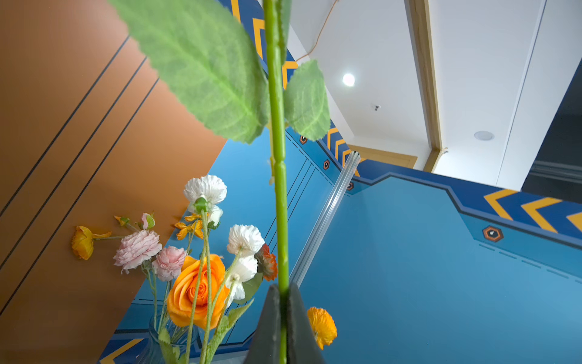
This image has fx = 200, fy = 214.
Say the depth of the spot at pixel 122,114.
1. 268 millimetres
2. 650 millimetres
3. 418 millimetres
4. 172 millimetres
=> 3.
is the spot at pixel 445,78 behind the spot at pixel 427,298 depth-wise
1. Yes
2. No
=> 1.
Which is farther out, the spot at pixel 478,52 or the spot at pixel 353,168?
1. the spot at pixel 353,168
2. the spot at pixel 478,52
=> 2.
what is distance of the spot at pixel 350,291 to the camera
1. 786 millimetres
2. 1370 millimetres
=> 1.
